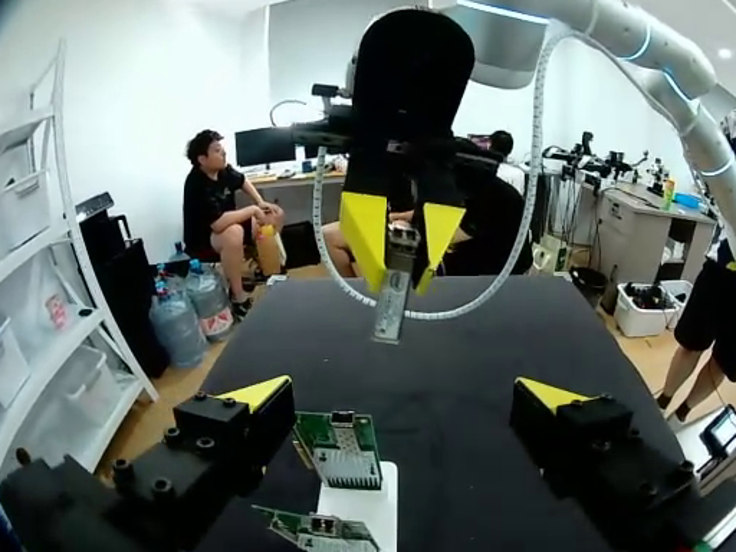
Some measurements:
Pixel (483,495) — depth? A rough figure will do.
235 mm.
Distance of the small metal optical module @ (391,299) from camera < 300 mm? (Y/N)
Y.
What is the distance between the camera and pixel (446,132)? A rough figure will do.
176 mm.
